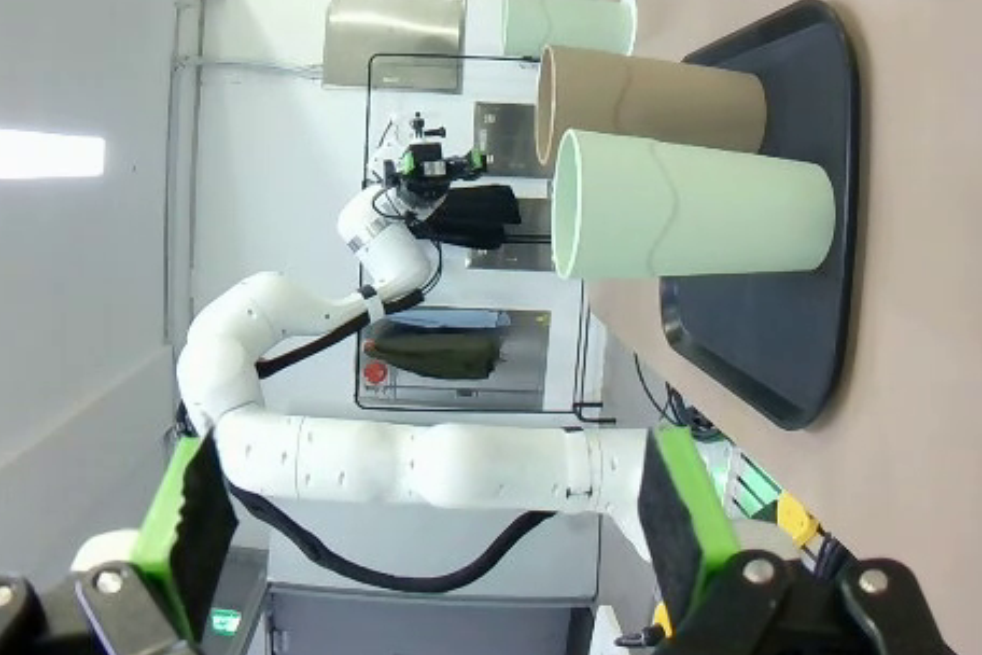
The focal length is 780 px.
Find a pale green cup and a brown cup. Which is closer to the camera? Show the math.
Pale green cup: at (644, 207), depth ≈ 40.3 cm
Brown cup: at (601, 91), depth ≈ 50.4 cm
Comparison: 40.3 < 50.4
Answer: pale green cup
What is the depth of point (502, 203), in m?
4.025
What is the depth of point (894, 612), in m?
0.078
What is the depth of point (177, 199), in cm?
429.4
